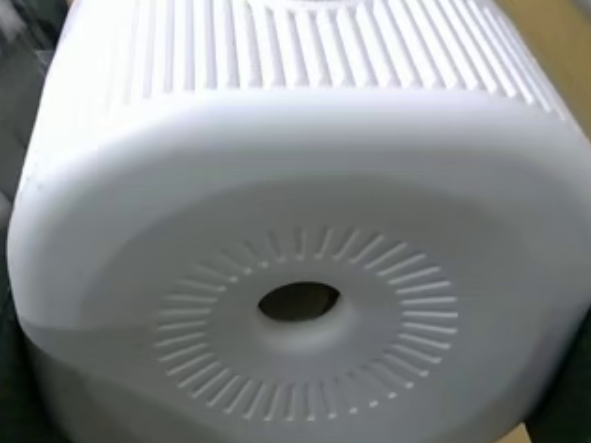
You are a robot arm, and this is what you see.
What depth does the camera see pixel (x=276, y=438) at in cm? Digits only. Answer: 8.4
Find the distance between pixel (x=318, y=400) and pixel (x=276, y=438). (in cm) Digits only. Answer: 0.7
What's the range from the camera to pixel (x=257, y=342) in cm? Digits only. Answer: 7.5
